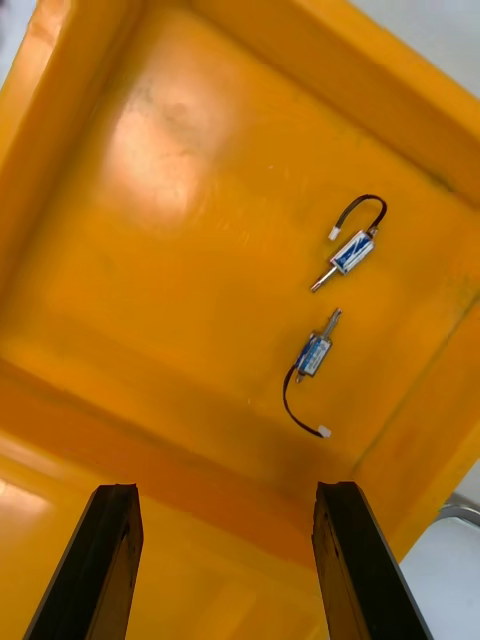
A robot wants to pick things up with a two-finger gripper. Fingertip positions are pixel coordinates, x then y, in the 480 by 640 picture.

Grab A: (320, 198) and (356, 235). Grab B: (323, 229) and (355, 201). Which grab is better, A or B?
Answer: A

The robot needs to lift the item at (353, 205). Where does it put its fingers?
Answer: [[324, 201], [354, 229]]

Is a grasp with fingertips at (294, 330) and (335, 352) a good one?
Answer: Yes

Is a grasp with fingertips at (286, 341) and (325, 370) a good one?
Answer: Yes

